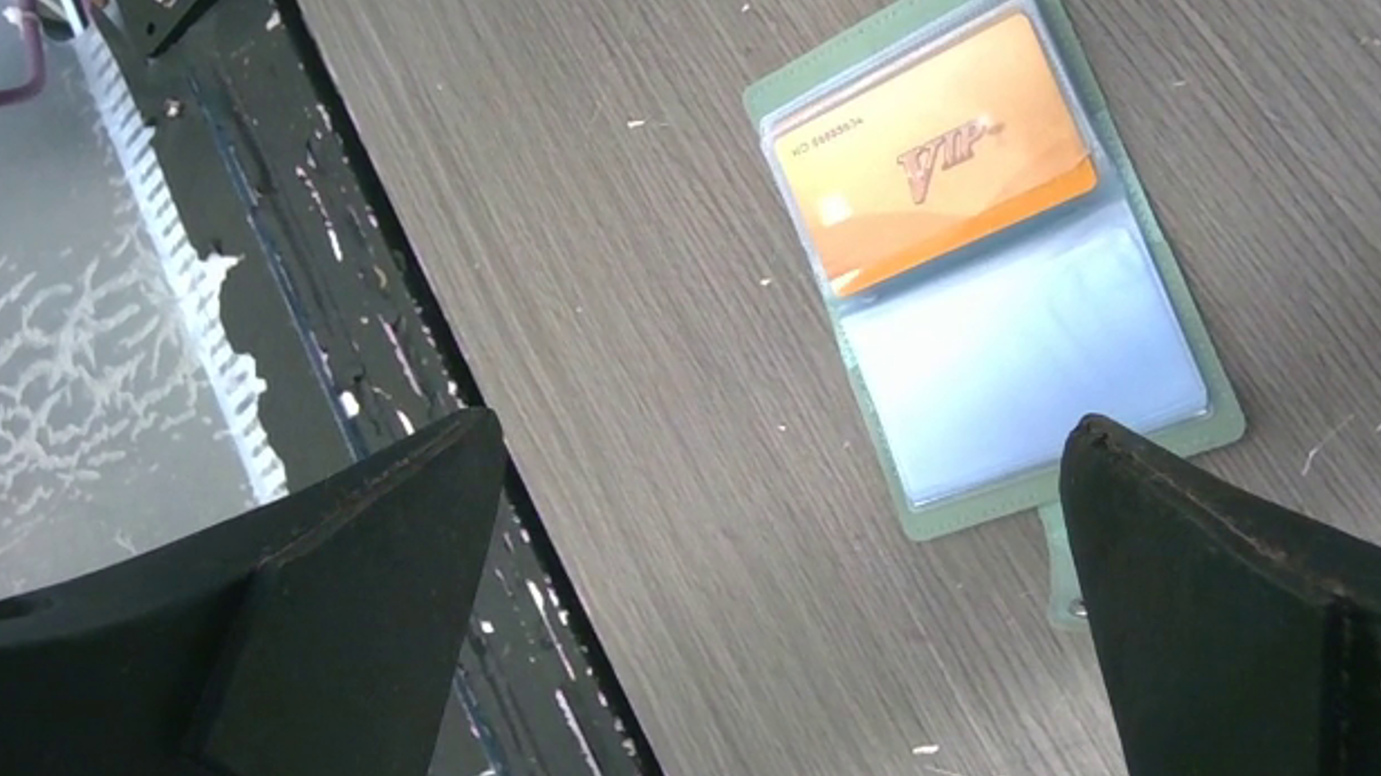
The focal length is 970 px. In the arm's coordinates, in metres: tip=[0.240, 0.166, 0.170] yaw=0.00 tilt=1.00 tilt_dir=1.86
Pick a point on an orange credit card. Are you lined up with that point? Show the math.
Orange credit card: at (933, 158)
Spot straight below the gripper: (985, 405)
Offset right in the image ≈ -0.012 m
Offset up in the image ≈ 0.072 m
Image right, in the arm's axes = (cos(yaw), sin(yaw)) = (cos(0.00), sin(0.00)) = (1.000, 0.000)
Image up, in the arm's axes = (-sin(yaw), cos(yaw)) = (0.000, 1.000)
Move = offset right × image right + offset up × image up = -0.012 × (1.000, 0.000) + 0.072 × (0.000, 1.000) = (-0.012, 0.072) m
Target = tip + move = (0.240, 0.166) + (-0.012, 0.072) = (0.228, 0.238) m
Length of the move = √((-0.012)² + 0.072²) = 0.073 m
Lined up (within 0.02 m)? 0.073 ≥ 0.02, so no
